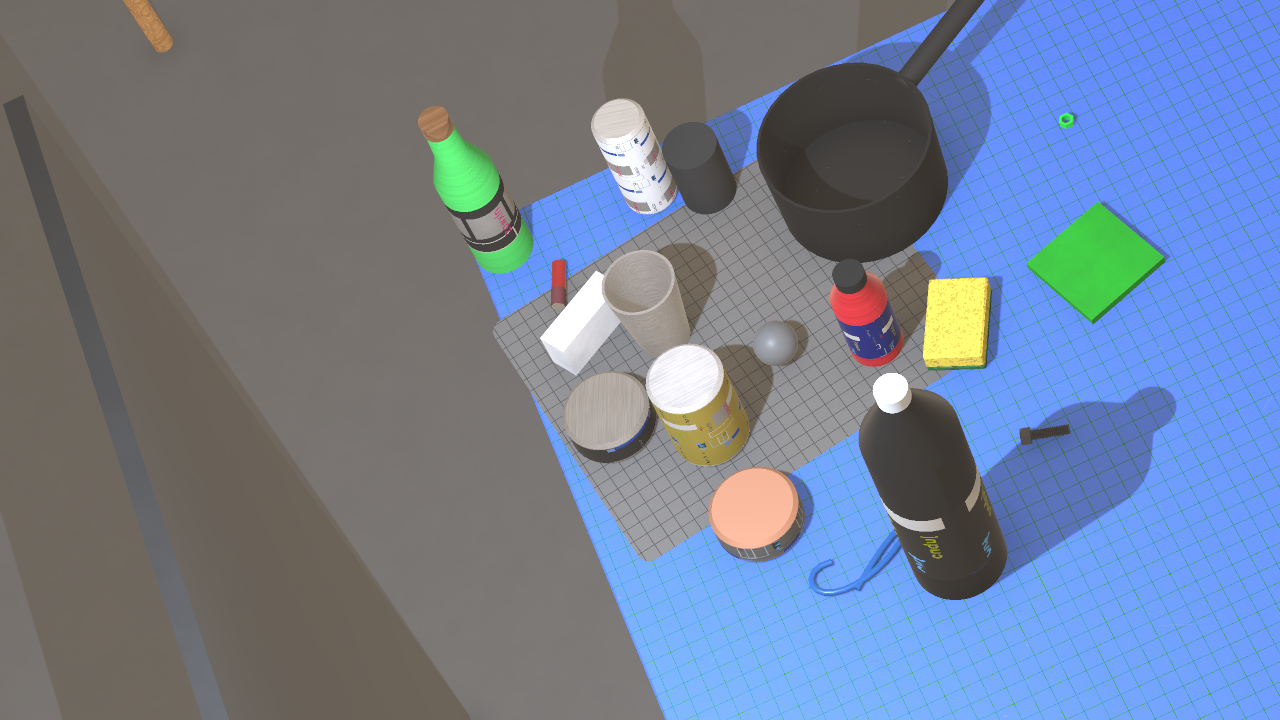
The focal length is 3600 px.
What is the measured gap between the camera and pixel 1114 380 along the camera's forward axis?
3.307 m

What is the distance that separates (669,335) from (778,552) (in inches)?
9.83

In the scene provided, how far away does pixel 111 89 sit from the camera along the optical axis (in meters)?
4.980

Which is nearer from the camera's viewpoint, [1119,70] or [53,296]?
[1119,70]

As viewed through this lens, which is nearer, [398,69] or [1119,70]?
[1119,70]

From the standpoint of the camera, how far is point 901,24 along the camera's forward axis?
4.683m

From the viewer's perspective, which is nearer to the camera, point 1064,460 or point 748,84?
point 1064,460

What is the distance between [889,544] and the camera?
3.279m

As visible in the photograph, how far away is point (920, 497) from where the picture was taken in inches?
120.91

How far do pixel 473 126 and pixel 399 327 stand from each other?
12.30 inches

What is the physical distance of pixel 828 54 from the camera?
4.689 metres

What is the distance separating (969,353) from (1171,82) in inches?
13.92

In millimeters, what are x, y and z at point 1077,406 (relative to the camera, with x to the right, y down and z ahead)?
(402, 43, 3304)

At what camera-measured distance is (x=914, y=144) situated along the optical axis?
3491 mm

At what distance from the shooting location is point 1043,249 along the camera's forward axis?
3.388 meters

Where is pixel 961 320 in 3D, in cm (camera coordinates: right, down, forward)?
(29.9, -3.7, 335.2)

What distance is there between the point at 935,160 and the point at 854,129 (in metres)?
0.140
